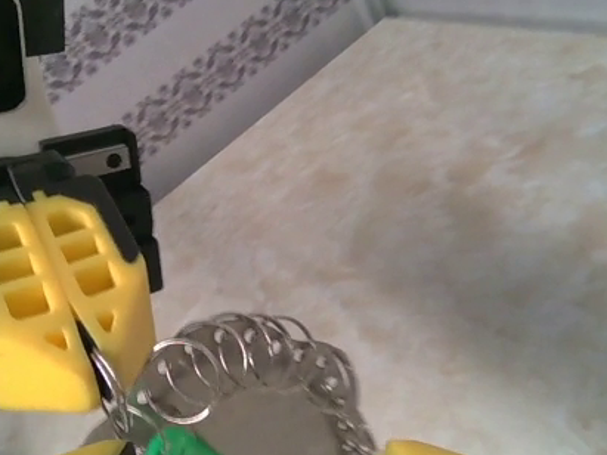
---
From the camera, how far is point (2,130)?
7.3 inches
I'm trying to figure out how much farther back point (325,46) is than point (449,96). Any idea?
9.6 inches
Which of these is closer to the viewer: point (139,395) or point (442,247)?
Point (139,395)
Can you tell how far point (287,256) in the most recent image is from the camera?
21.8 inches
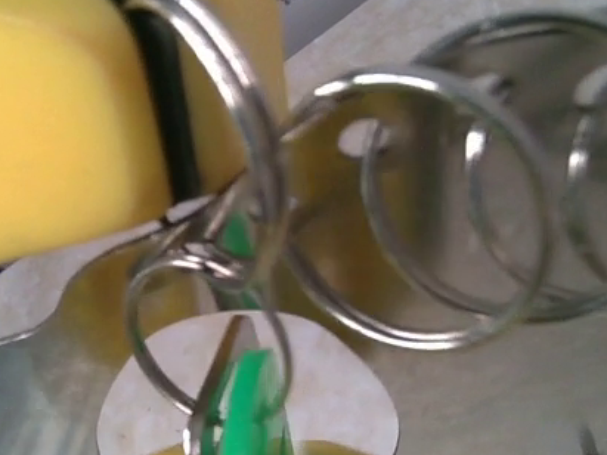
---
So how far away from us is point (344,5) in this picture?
29.1 inches
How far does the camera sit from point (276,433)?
2.9 inches
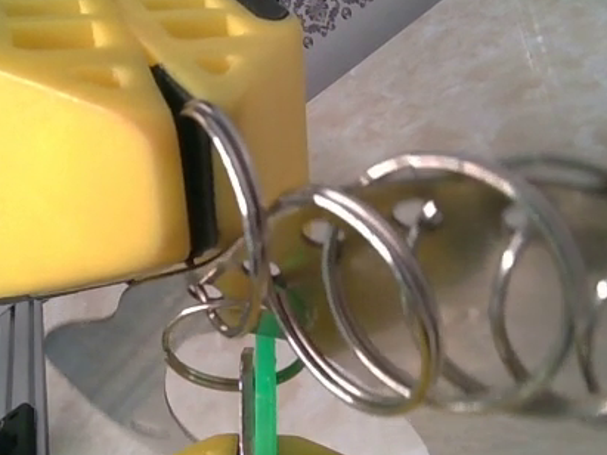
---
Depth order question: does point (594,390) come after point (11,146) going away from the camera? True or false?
True
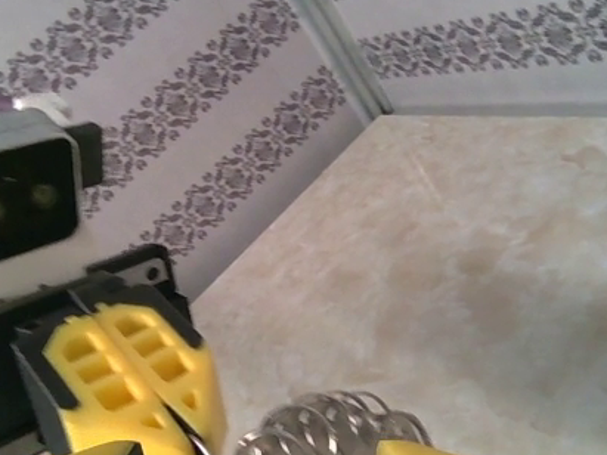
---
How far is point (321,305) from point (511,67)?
13.7 inches
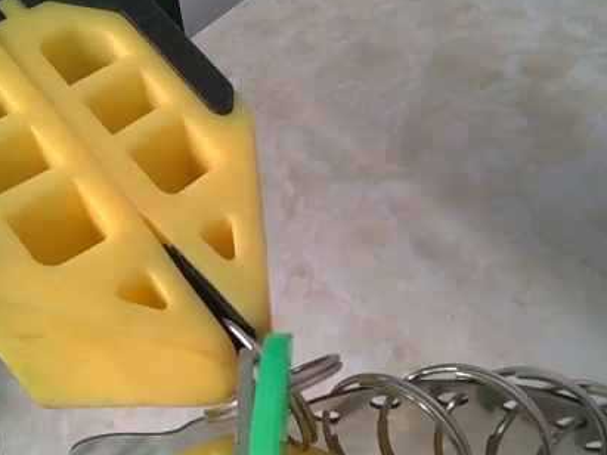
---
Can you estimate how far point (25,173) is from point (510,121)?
15.9 inches
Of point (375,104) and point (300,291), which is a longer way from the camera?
Point (375,104)
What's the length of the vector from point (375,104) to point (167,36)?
16.2 inches
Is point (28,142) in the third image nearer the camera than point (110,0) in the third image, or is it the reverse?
Point (28,142) in the third image
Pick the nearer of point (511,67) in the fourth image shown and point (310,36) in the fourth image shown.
Point (511,67) in the fourth image shown
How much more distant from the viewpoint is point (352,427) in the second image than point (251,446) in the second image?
10.2 inches
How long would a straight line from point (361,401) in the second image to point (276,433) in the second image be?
10.8 inches
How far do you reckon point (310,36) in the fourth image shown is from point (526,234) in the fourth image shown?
18.8 inches
